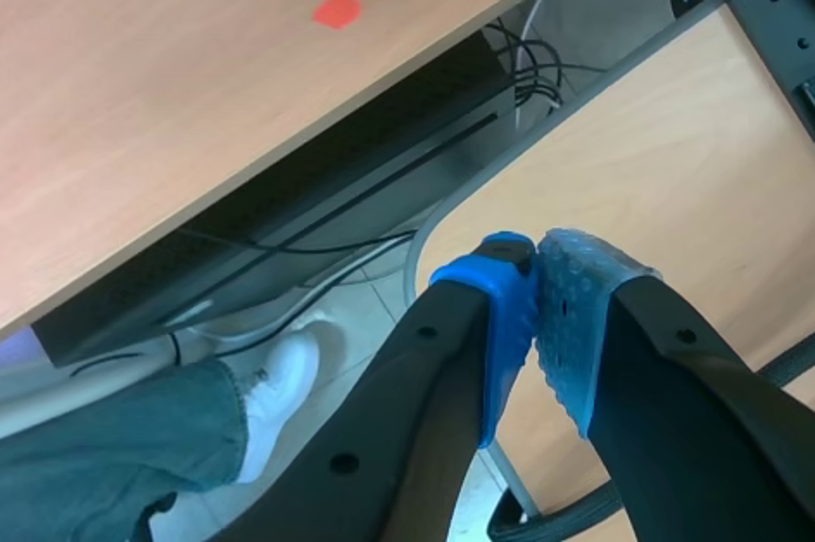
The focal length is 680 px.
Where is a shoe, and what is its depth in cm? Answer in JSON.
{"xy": [284, 380], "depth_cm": 106.5}
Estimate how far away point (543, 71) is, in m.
1.042
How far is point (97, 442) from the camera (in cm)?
79.6
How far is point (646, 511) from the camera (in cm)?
9.5
